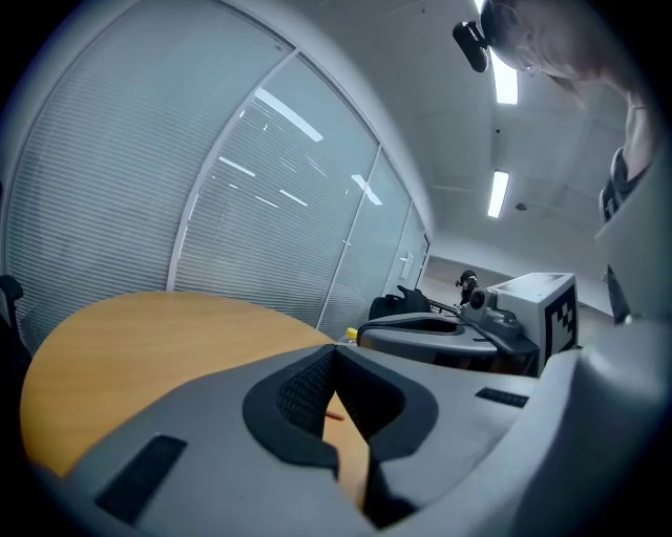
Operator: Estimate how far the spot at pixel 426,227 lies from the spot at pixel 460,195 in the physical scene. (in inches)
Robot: About 38.9 in.
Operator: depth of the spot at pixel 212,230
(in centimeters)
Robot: Somewhere near 65.6 cm.
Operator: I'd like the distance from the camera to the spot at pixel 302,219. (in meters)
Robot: About 1.010 m from the camera.
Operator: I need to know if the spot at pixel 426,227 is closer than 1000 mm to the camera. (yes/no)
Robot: no
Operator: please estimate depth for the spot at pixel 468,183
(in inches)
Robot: It's roughly 87.0 in from the lens.
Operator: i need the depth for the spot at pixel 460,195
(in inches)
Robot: Around 101.0 in.
